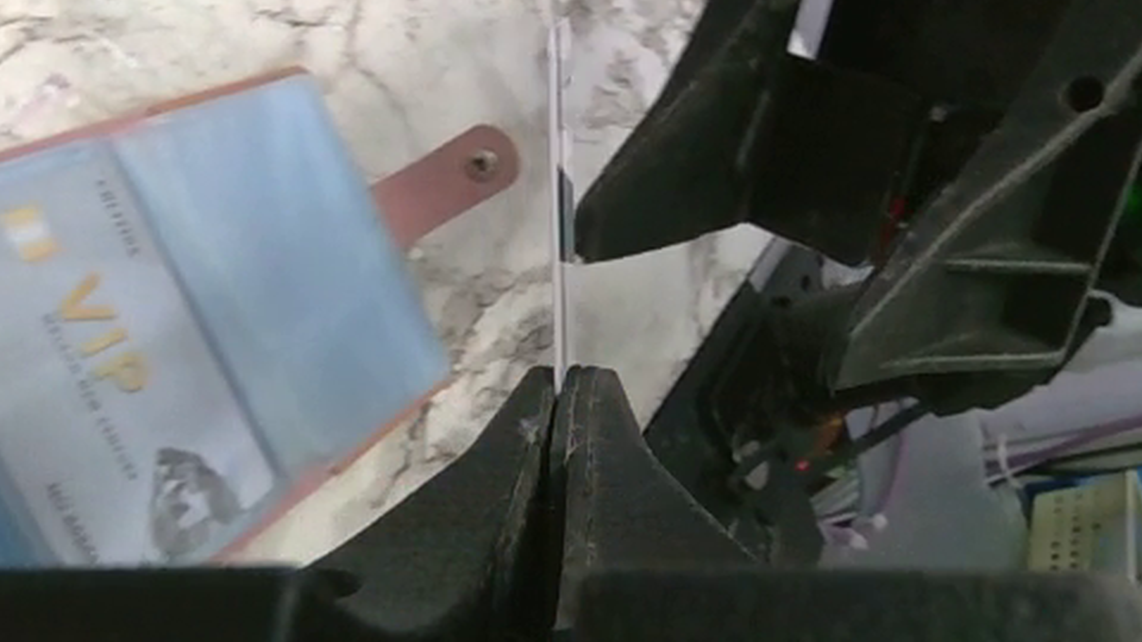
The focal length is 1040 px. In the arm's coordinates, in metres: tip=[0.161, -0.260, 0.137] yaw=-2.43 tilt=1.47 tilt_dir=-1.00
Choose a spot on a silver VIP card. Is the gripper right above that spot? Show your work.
Silver VIP card: at (39, 293)
Where the gripper would land: (107, 520)
Offset right in the image ≈ -0.026 m
Offset up in the image ≈ 0.041 m
Image right, in the arm's axes = (cos(yaw), sin(yaw)) = (cos(-2.43), sin(-2.43)) = (-0.757, -0.653)
Image up, in the arm's axes = (-sin(yaw), cos(yaw)) = (0.653, -0.757)
Move = offset right * image right + offset up * image up = -0.026 * (-0.757, -0.653) + 0.041 * (0.653, -0.757) = (0.046, -0.014) m
Target = tip + move = (0.161, -0.260) + (0.046, -0.014) = (0.207, -0.274) m
Length of the move = sqrt(0.046^2 + (-0.014)^2) = 0.048 m
Lined up (within 0.02 m)? 0.048 >= 0.02, so no
